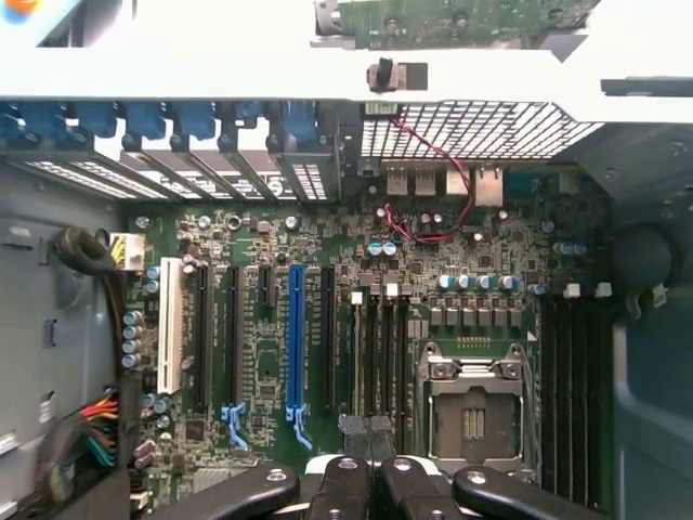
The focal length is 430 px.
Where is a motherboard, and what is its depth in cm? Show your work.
Location: (283, 320)
Edge pixels: (124, 352), (541, 324)
Size in pixels = sqrt((541 - 124)^2 + (352 - 324)^2) = 418 px
Real size: about 27.4 cm
Distance from the camera = focal length * real size / size in pixels = 430 * 27.4 / 418 = 28.2 cm
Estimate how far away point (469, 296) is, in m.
0.28
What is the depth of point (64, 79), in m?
0.14
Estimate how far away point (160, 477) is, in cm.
27.9
